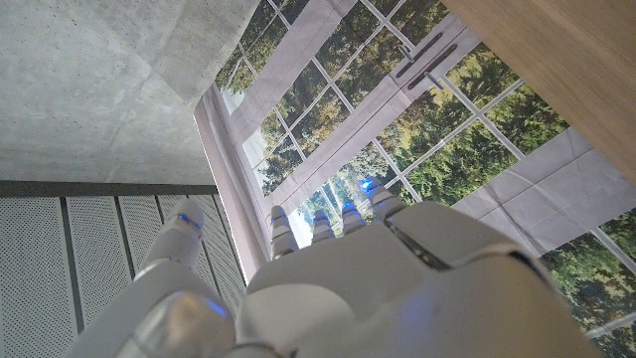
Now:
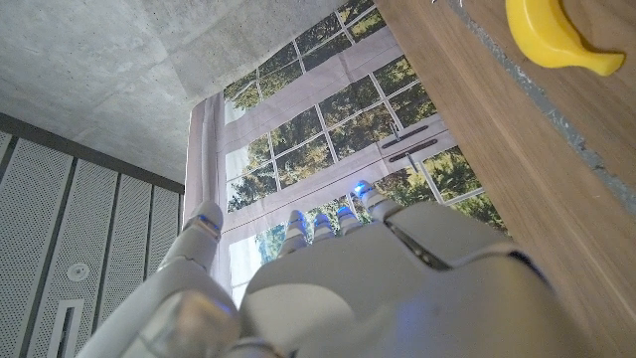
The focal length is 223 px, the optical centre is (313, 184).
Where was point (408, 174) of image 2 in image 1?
[433, 95]
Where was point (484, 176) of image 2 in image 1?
[521, 65]
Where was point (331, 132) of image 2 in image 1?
[337, 82]
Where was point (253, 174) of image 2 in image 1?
[275, 153]
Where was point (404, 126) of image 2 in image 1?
[416, 43]
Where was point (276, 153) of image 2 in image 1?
[289, 125]
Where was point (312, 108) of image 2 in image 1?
[310, 64]
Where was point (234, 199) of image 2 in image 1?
[265, 183]
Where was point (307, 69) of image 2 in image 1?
[290, 21]
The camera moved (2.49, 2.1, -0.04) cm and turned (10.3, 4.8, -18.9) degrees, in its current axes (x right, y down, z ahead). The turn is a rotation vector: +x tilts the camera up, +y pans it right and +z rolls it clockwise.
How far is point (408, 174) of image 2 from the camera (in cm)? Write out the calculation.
Same point in image 1: (433, 95)
Lens distortion: small, but non-square pixels can throw off triangulation
Depth ~ 56.4 cm
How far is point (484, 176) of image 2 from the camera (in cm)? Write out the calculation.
Same point in image 1: (521, 65)
Lens distortion: small, but non-square pixels can throw off triangulation
Depth ~ 46.7 cm
